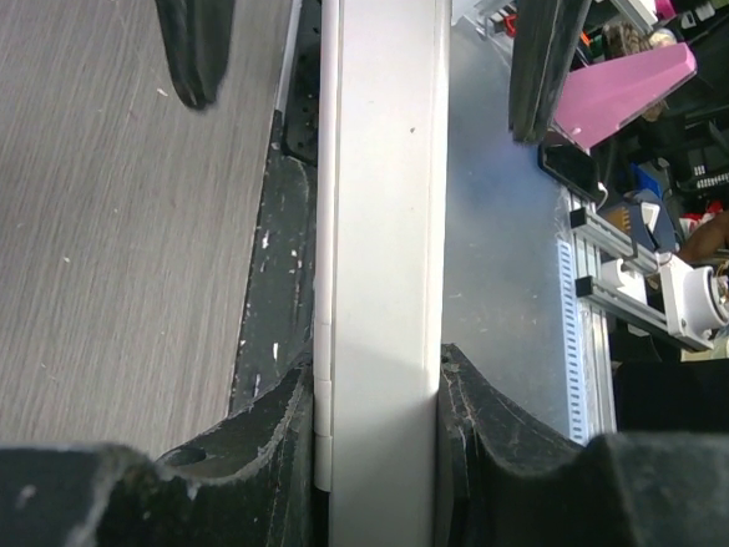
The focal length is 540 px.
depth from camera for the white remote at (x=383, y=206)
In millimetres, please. 103 mm
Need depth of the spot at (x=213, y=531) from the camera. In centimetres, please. 4.6 cm
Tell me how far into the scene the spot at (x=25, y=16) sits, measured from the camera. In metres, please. 0.389 m
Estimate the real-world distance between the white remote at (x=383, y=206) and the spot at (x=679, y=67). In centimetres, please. 84.6 cm
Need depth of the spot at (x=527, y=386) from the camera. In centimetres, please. 64.8 cm
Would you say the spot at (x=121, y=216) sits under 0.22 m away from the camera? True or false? False
